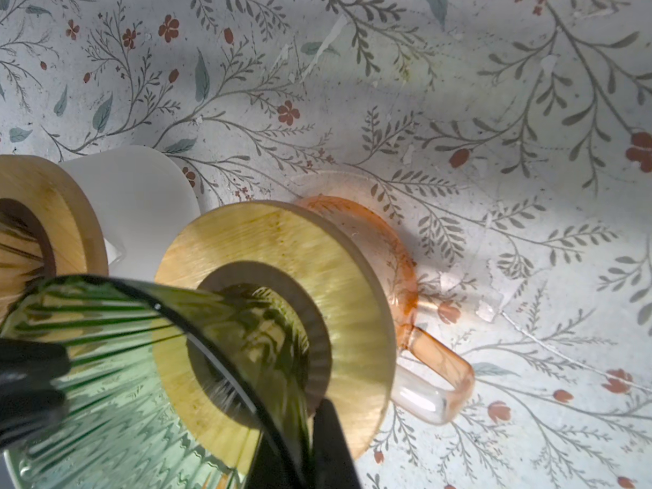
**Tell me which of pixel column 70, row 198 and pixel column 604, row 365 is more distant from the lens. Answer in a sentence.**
From the camera's viewpoint, the farther of pixel column 70, row 198 and pixel column 604, row 365 is pixel column 604, row 365.

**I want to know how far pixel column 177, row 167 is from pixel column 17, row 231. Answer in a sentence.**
Pixel column 177, row 167 and pixel column 17, row 231 sit about 9.6 centimeters from each other.

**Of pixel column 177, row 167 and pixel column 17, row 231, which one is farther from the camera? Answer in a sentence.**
Of pixel column 17, row 231 and pixel column 177, row 167, the one with the larger depth is pixel column 177, row 167.

